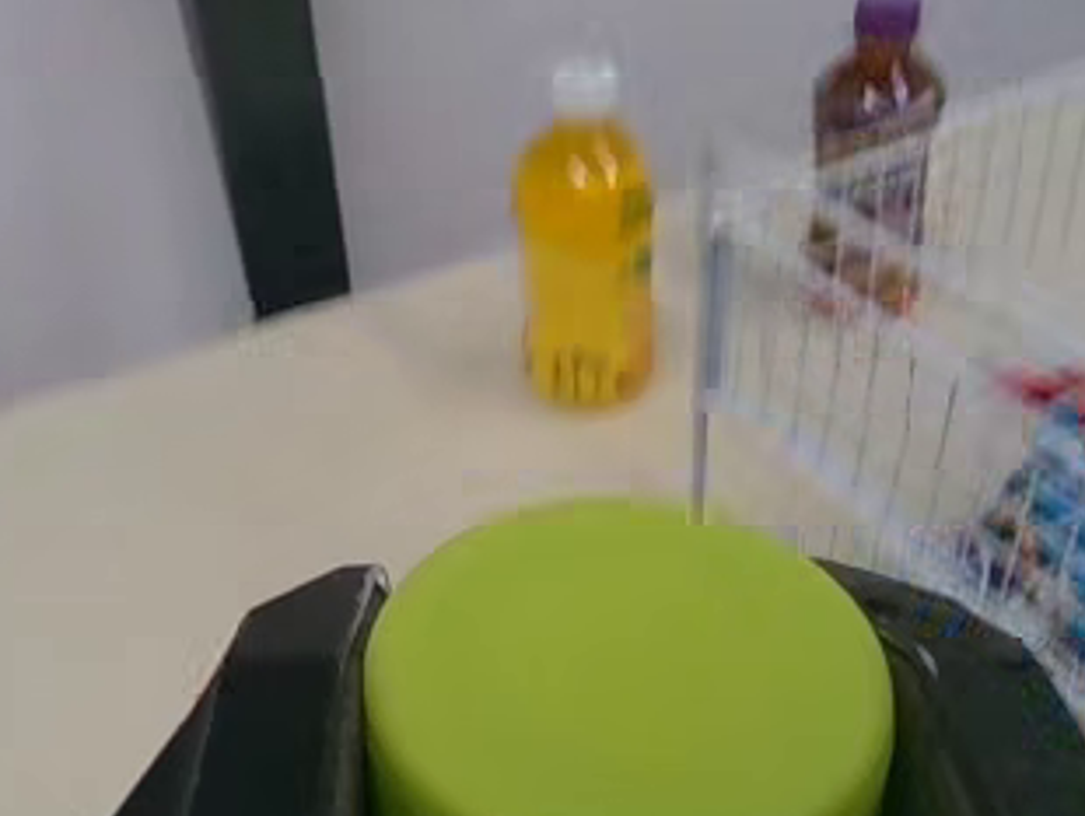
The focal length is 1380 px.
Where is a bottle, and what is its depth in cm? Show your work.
Location: (582, 180)
Opposite edges: (584, 57), (584, 408)
Size in pixels = 408 - 57 = 351 px
Physical size ≈ 15.8 cm
Depth = focal length * physical size / size in pixels = 1380 * 15.8 / 351 = 62.1 cm
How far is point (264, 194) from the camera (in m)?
0.846
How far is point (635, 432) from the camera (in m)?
0.624
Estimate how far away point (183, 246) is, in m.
0.847
